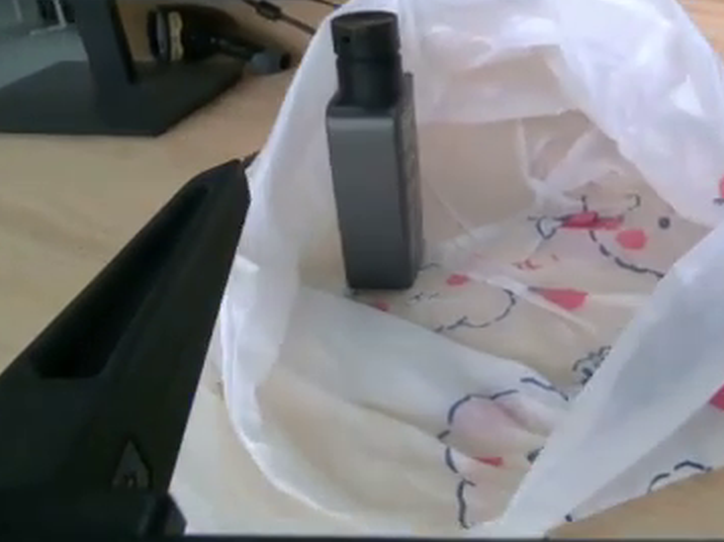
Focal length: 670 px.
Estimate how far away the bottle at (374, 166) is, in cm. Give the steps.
Real span ≈ 14.0 cm
Edge pixels: (361, 12), (385, 290)
Apparent span = √((385 − 361)² + (290 − 12)²) = 279 px
Depth = focal length × real span ÷ apparent span = 670 × 14.0 ÷ 279 = 33.6 cm
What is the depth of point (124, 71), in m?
0.662
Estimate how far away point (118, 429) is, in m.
0.074
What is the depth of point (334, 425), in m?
0.256
